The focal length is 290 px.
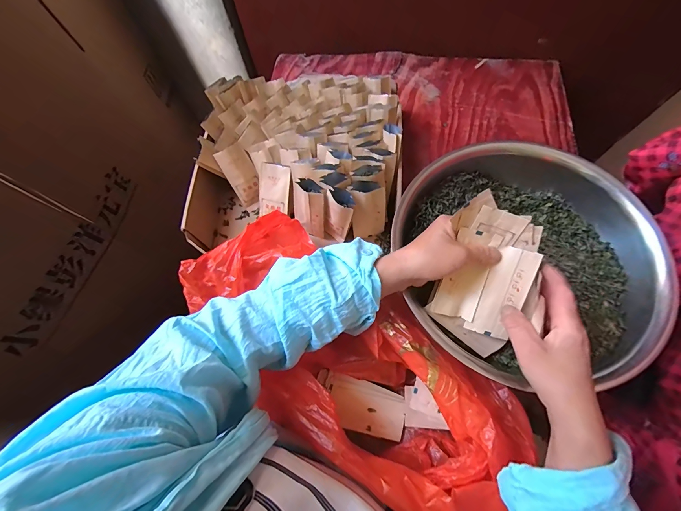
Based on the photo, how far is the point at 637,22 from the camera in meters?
0.539

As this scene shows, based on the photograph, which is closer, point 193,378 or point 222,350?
point 193,378

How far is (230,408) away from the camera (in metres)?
0.296

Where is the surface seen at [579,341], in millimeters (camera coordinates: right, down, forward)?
(227, 82, 277)

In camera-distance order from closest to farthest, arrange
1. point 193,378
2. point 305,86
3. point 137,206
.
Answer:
1. point 193,378
2. point 305,86
3. point 137,206

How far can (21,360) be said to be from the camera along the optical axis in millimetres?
567

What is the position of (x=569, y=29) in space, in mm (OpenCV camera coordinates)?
(450, -443, 576)

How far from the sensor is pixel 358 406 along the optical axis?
42.4 cm

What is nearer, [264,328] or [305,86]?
[264,328]

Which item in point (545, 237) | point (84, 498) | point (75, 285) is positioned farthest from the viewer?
point (75, 285)

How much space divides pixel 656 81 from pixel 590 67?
0.131 meters

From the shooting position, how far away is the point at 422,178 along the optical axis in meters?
0.423

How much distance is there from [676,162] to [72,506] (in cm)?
73.5

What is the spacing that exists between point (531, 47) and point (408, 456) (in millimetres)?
794

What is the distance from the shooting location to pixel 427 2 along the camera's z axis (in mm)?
553

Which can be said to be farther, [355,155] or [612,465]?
[355,155]

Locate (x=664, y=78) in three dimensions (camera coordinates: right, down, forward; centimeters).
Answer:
(64.3, -35.2, 58.2)

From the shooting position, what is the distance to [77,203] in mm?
951

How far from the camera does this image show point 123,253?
2.272ft

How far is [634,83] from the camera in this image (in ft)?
1.978

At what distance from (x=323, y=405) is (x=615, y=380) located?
0.324 meters

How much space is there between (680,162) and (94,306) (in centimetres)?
109.4

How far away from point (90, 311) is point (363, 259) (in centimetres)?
67.9
